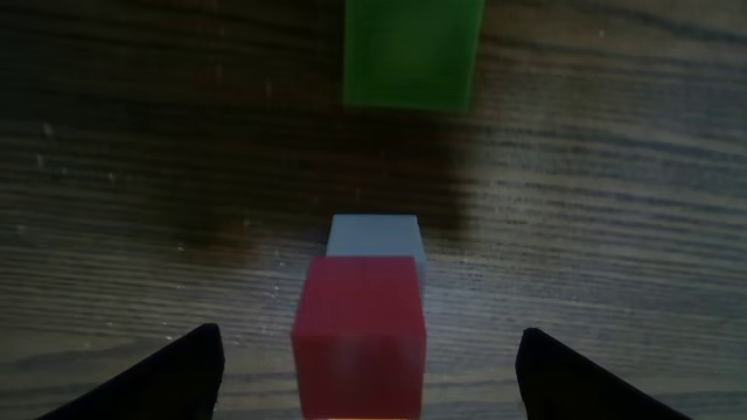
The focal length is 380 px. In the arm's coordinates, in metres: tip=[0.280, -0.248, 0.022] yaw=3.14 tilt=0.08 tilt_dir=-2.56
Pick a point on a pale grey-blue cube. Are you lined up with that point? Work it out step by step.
Pale grey-blue cube: at (374, 237)
Where the gripper would land: (366, 350)
Error right in the image ≈ 0.002 m
Error up in the image ≈ 0.022 m
Image right, in the arm's axes = (cos(yaw), sin(yaw)) = (cos(3.14), sin(3.14)) = (-1.000, 0.002)
Image up, in the arm's axes = (-sin(yaw), cos(yaw)) = (-0.002, -1.000)
Move = error right * image right + error up * image up = 0.002 * (-1.000, 0.002) + 0.022 * (-0.002, -1.000) = (-0.002, -0.022) m
Target = tip + move = (0.280, -0.248) + (-0.002, -0.022) = (0.278, -0.270) m
Distance to move = sqrt((-0.002)^2 + (-0.022)^2) = 0.022 m
Lined up (within 0.02 m)? 0.022 >= 0.02, so no
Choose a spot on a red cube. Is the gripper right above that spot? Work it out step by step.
Red cube: at (358, 333)
Where the gripper would land: (366, 350)
Error right in the image ≈ -0.002 m
Error up in the image ≈ 0.021 m
Image right, in the arm's axes = (cos(yaw), sin(yaw)) = (cos(3.14), sin(3.14)) = (-1.000, 0.002)
Image up, in the arm's axes = (-sin(yaw), cos(yaw)) = (-0.002, -1.000)
Move = error right * image right + error up * image up = -0.002 * (-1.000, 0.002) + 0.021 * (-0.002, -1.000) = (0.002, -0.021) m
Target = tip + move = (0.280, -0.248) + (0.002, -0.021) = (0.282, -0.269) m
Distance to move = sqrt(0.002^2 + (-0.021)^2) = 0.021 m
Lined up (within 0.02 m)? 0.021 >= 0.02, so no
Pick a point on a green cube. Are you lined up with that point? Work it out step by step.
Green cube: at (411, 53)
Where the gripper would land: (366, 350)
Error right in the image ≈ 0.009 m
Error up in the image ≈ 0.070 m
Image right, in the arm's axes = (cos(yaw), sin(yaw)) = (cos(3.14), sin(3.14)) = (-1.000, 0.002)
Image up, in the arm's axes = (-sin(yaw), cos(yaw)) = (-0.002, -1.000)
Move = error right * image right + error up * image up = 0.009 * (-1.000, 0.002) + 0.070 * (-0.002, -1.000) = (-0.009, -0.070) m
Target = tip + move = (0.280, -0.248) + (-0.009, -0.070) = (0.271, -0.318) m
Distance to move = sqrt((-0.009)^2 + (-0.070)^2) = 0.071 m
Lined up (within 0.02 m)? 0.071 >= 0.02, so no
